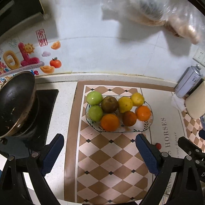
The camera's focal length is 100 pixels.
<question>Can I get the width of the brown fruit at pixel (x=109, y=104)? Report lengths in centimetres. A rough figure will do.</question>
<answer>6 centimetres.</answer>
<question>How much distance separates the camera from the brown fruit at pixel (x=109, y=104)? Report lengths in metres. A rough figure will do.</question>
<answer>0.35 metres.</answer>
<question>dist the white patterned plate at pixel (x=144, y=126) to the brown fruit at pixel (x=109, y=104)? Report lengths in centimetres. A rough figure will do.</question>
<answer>17 centimetres.</answer>
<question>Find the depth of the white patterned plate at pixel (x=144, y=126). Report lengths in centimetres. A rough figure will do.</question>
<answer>35 centimetres.</answer>
